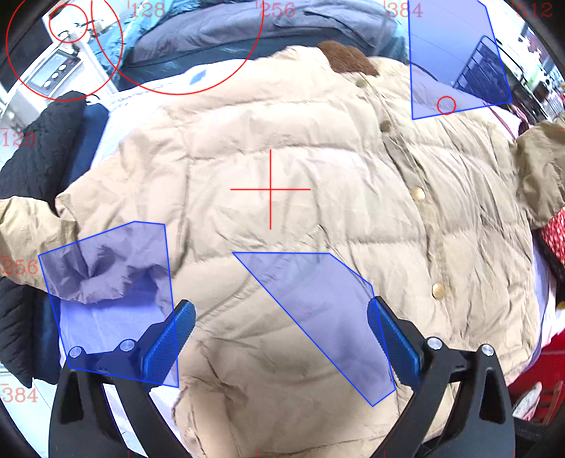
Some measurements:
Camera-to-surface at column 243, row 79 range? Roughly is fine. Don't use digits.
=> twenty-five centimetres
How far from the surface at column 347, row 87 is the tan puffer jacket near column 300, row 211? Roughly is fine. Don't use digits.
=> twenty-four centimetres
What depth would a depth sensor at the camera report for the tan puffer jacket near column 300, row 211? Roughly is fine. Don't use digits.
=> nineteen centimetres
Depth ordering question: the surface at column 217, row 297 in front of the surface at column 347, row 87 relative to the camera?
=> yes
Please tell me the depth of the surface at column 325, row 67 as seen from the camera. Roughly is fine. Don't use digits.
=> twenty-eight centimetres
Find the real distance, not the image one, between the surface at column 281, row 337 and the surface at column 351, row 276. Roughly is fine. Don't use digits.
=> eight centimetres
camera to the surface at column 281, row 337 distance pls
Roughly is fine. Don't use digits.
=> seventeen centimetres
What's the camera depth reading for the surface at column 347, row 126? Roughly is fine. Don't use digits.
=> twenty-three centimetres
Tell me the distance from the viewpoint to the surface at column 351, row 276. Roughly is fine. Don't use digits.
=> nineteen centimetres
